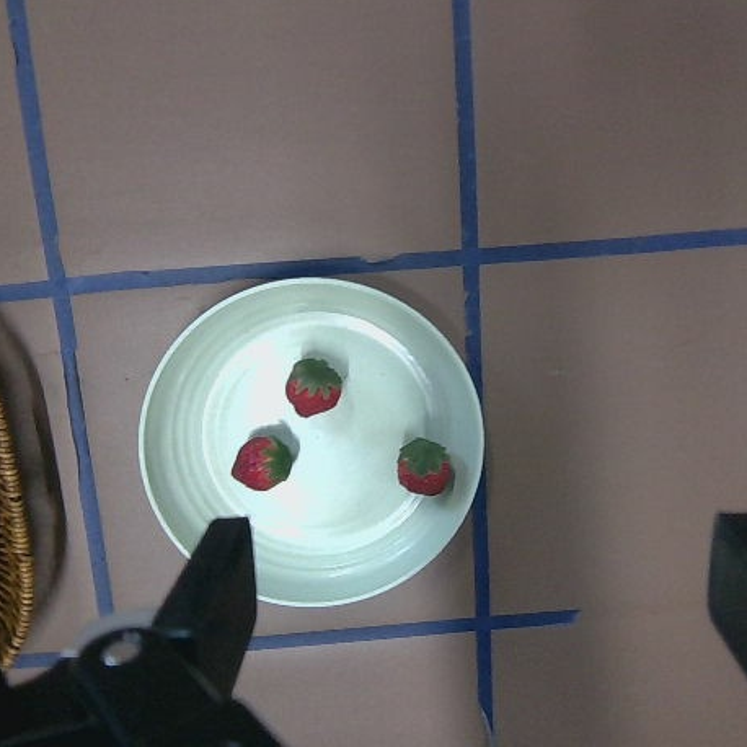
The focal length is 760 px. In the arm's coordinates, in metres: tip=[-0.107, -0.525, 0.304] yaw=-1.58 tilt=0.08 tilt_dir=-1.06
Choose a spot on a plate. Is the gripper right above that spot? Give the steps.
Plate: at (341, 534)
Spot straight below the gripper: (423, 338)
Offset right in the image ≈ -0.052 m
Offset up in the image ≈ -0.123 m
Image right, in the arm's axes = (cos(yaw), sin(yaw)) = (cos(-1.58), sin(-1.58)) = (-0.009, -1.000)
Image up, in the arm's axes = (-sin(yaw), cos(yaw)) = (1.000, -0.009)
Move = offset right · image right + offset up · image up = -0.052 · (-0.009, -1.000) + (-0.123) · (1.000, -0.009) = (-0.123, 0.053) m
Goal = tip + move = (-0.107, -0.525) + (-0.123, 0.053) = (-0.230, -0.472) m
Distance to move = √((-0.123)² + 0.053²) = 0.134 m
Lined up (within 0.02 m)? 0.134 ≥ 0.02, so no
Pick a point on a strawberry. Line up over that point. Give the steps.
Strawberry: at (424, 465)
Spot straight below the gripper: (423, 338)
Offset right in the image ≈ 0.000 m
Offset up in the image ≈ -0.072 m
Image right, in the arm's axes = (cos(yaw), sin(yaw)) = (cos(-1.58), sin(-1.58)) = (-0.009, -1.000)
Image up, in the arm's axes = (-sin(yaw), cos(yaw)) = (1.000, -0.009)
Move = offset right · image right + offset up · image up = 0.000 · (-0.009, -1.000) + (-0.072) · (1.000, -0.009) = (-0.072, 0.001) m
Goal = tip + move = (-0.107, -0.525) + (-0.072, 0.001) = (-0.179, -0.524) m
Distance to move = √((-0.072)² + 0.001²) = 0.072 m
Lined up before the move (within 0.02 m)? 0.072 ≥ 0.02, so no
